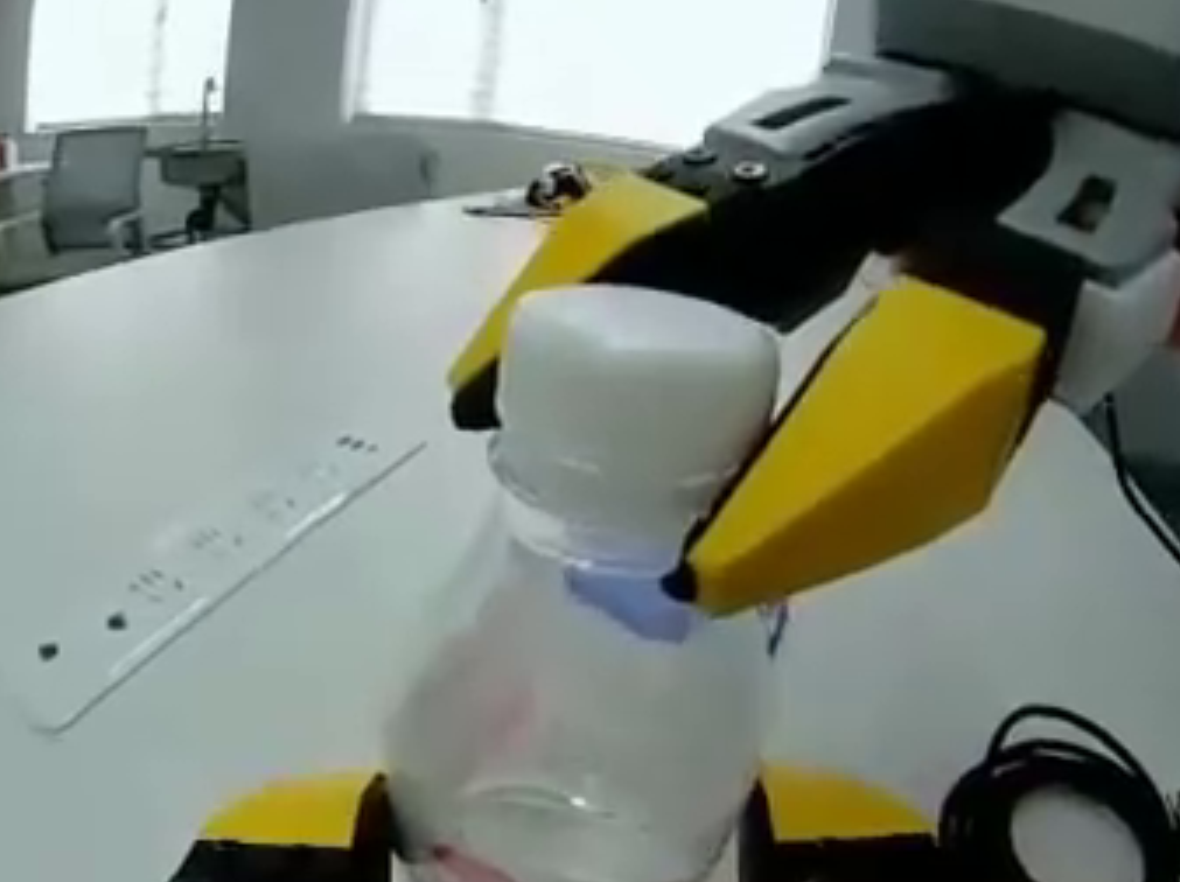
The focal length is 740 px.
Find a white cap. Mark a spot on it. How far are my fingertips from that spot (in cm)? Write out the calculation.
Where the fingertips would meet: at (549, 736), depth ≈ 12.4 cm
White cap: at (632, 390), depth ≈ 7.2 cm
Ahead = object depth - fingertip depth = 7.2 - 12.4 = -5.2 cm
Right of the fingertips ≈ 0.9 cm
Down from the fingertips ≈ -5.6 cm
Straight-line distance = √(ahead² + right² + down²) = √((-5.2)² + 0.9² + (-5.6)²) = 7.7 cm
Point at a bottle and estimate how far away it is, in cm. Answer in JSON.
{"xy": [579, 729], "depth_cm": 8.1}
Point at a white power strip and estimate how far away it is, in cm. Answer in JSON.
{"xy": [211, 554], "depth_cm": 31.4}
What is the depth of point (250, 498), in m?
0.361
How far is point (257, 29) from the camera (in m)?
2.513
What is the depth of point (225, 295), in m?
0.708
